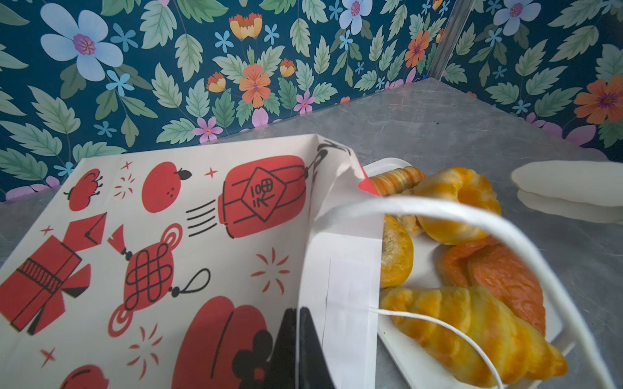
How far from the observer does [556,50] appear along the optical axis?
0.48m

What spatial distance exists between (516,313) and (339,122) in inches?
16.67

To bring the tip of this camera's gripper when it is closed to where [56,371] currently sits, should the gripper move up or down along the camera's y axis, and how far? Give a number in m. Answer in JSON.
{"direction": "down", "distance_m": 0.042}

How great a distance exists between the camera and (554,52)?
0.48 meters

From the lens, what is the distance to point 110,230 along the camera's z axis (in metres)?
0.17

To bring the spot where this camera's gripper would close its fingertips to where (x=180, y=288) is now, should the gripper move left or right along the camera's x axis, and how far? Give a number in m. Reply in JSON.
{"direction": "left", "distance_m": 0.070}

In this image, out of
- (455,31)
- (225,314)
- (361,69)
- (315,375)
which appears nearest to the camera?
(315,375)

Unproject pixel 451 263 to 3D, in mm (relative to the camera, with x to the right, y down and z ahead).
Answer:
(186, 76, 264)

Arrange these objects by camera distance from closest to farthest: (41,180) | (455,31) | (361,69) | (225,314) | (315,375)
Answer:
(315,375), (225,314), (41,180), (361,69), (455,31)

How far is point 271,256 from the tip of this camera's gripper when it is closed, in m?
0.04

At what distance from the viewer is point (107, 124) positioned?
388 millimetres

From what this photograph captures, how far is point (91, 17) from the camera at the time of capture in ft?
1.01

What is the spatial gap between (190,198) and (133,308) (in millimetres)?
72

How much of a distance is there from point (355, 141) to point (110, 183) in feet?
1.34

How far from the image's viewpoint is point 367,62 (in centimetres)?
56.9

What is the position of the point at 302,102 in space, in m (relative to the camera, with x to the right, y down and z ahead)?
(0.007, -0.225, 0.550)

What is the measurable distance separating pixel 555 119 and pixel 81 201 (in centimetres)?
88.6

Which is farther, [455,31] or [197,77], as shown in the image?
[455,31]

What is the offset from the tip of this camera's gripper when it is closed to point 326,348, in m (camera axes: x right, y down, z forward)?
(0.018, 0.036, 0.038)

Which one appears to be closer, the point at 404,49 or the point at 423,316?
the point at 423,316

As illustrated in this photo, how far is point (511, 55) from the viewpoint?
54.6 cm

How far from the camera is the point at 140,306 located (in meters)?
0.13

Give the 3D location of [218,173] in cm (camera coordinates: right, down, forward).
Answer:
(-6.1, -1.7, 16.5)

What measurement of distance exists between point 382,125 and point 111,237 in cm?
51.4

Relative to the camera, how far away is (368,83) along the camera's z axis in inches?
24.13

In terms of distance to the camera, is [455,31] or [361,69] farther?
[455,31]

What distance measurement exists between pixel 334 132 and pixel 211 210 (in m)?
0.39
